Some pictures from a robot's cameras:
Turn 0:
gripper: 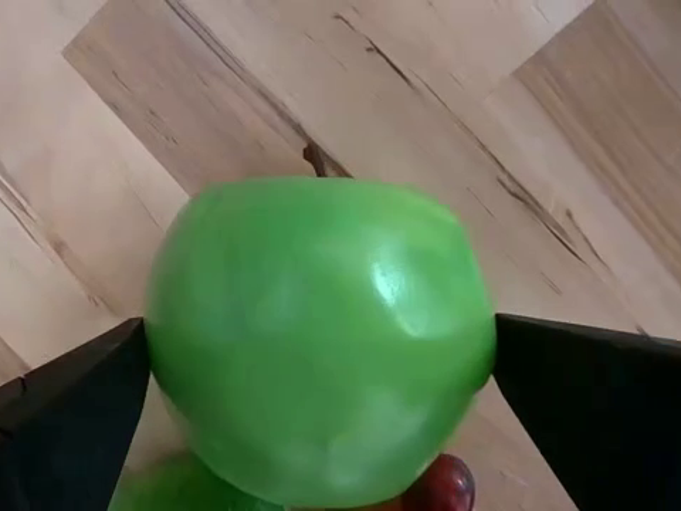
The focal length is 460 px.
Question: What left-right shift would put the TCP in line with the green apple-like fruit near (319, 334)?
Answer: 0.3 cm left or so.

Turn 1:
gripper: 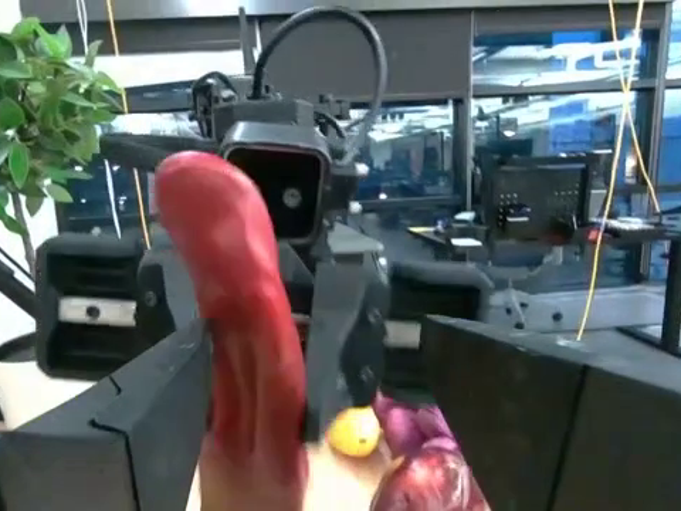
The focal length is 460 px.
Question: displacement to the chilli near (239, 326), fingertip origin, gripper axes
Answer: The fingertips need to go 2.0 cm left, 0.0 cm up and 0.2 cm forward.

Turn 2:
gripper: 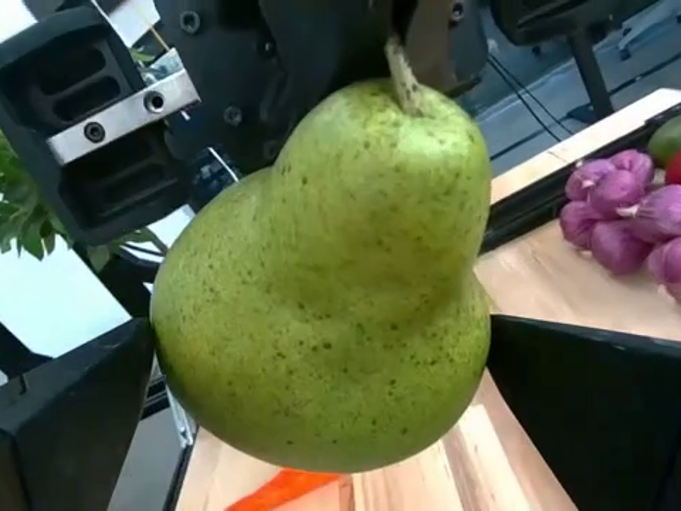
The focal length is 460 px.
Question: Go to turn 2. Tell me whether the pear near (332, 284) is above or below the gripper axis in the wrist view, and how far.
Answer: It's 2.2 cm up.

